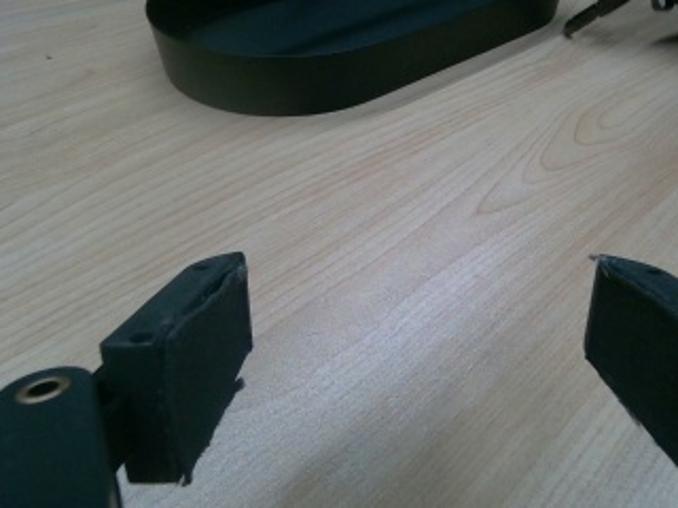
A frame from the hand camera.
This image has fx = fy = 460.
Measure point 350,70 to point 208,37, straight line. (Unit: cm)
Around 12.0 cm
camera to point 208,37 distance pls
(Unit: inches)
Around 11.7 in
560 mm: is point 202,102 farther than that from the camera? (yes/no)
No
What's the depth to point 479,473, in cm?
Around 12.1 cm
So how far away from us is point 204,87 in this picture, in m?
Around 0.242 m
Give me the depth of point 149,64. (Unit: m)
Around 0.281 m
